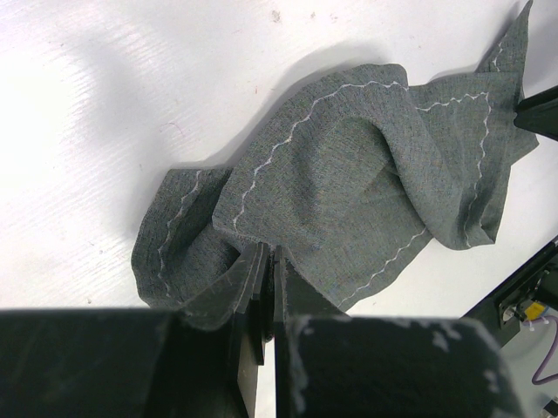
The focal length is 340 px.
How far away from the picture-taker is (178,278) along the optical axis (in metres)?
0.24

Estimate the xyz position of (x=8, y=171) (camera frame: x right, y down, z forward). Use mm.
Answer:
(-163, -25, 201)

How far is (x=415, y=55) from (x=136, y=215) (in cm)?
26.6

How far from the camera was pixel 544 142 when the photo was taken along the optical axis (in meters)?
0.43

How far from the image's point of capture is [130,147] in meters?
0.23

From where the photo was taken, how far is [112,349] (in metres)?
0.03

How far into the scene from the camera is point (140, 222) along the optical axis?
24.5cm

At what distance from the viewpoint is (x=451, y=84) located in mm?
319

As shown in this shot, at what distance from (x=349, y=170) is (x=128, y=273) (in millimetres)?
183

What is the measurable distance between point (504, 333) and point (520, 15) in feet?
1.58

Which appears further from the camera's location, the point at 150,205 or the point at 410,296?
the point at 410,296

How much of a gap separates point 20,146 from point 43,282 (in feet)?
0.30

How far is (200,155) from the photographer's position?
247mm

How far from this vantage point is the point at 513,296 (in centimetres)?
53.2

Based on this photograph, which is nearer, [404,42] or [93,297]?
[93,297]

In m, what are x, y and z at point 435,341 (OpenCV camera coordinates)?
(0.014, 0.012, 0.032)

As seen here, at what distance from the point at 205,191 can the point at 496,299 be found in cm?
49.4

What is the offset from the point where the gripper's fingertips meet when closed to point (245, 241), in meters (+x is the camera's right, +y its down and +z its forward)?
(-0.022, 0.005, 0.092)

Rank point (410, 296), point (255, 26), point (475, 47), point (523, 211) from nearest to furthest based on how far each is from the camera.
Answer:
point (255, 26) → point (475, 47) → point (410, 296) → point (523, 211)

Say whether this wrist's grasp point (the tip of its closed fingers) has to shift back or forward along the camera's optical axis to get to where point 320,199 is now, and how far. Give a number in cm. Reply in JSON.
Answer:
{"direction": "forward", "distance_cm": 10.4}

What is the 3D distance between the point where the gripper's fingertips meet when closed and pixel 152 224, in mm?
112

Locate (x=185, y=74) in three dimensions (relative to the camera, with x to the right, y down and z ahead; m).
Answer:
(-0.064, -0.091, 0.223)

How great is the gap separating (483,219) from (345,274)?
0.17m

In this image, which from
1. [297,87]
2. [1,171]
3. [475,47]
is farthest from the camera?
[475,47]

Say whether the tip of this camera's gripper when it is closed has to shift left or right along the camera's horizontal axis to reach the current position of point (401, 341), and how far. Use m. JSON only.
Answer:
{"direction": "right", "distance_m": 0.016}

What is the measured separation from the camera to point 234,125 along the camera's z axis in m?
0.25

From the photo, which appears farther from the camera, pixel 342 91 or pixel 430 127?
pixel 430 127
